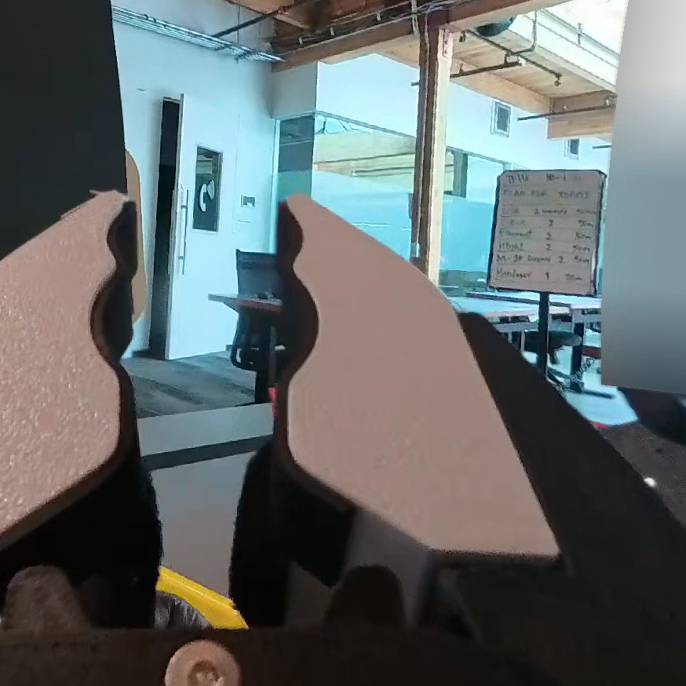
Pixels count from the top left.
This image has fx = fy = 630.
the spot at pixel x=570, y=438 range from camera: 8.4 cm
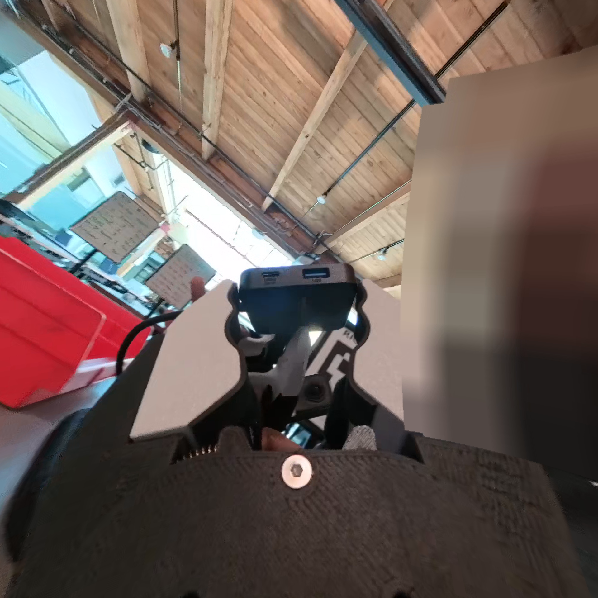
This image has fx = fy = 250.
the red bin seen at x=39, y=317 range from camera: 22.5 cm
